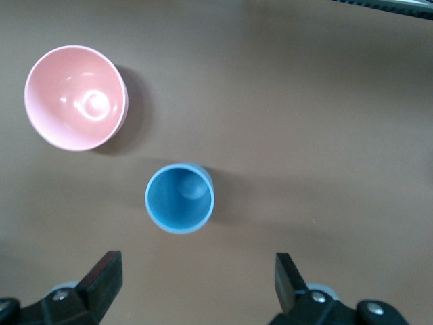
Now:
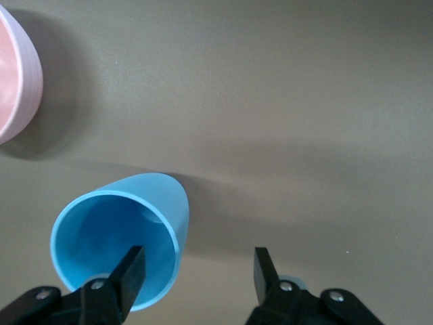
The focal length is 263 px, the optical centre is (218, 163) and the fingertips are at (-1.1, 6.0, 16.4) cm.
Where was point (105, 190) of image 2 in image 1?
[176, 164]
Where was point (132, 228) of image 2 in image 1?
[178, 197]
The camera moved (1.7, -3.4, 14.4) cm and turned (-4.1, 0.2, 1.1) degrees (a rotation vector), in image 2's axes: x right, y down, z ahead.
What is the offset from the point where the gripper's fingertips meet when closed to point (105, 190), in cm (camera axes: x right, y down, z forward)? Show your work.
In image 1: (176, 164)
Lens distortion: small
Without the rotation = (176, 164) rotated by (4.1, -0.2, -1.1) degrees = (175, 146)
Disparity in x = 175 - 105 = 70 px
Pixels from centre = 175 - 218 = -43 px
Depth = (focal length * move right - pixels from centre * move ahead) / disparity = (263 * 1.7 - (-43) * 14.4) / 70 = (447.1 - (-619.2)) / 70 = 1066.3 / 70 = 15.2 cm
Right of the camera = (x - centre x) * depth / focal length = (105 - 218) * 15.2 / 263 = -6.5 cm
Down from the camera = (y - centre y) * depth / focal length = (190 - 163) * 15.2 / 263 = 1.6 cm
From the fingertips = (right, down, depth) - fingertips = (-6.5, 1.6, 15.2) - (-1.1, 6.0, 16.4) = (-5.4, -4.4, -1.2) cm
Is that point where the fingertips would close? no
